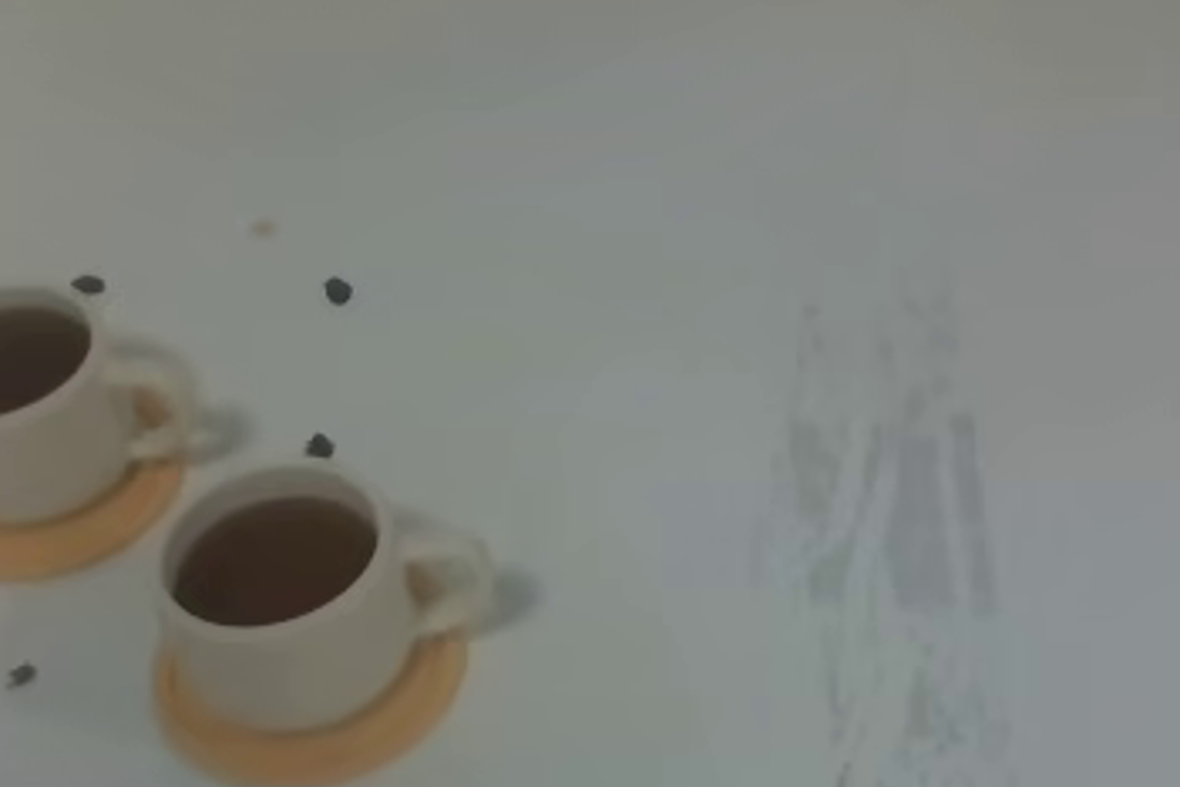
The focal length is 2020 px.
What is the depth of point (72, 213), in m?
0.604
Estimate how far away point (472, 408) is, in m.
0.525
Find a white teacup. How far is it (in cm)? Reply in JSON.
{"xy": [263, 667], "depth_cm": 43.1}
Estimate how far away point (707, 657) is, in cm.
45.9
